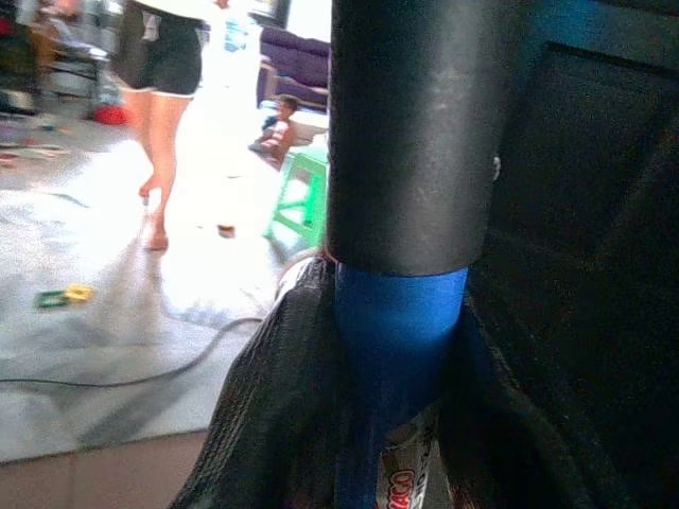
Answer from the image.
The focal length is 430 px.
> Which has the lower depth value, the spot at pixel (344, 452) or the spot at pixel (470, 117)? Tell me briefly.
the spot at pixel (470, 117)
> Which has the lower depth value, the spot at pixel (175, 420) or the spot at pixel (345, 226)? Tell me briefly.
the spot at pixel (345, 226)
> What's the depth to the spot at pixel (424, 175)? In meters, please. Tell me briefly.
That's 0.057 m.
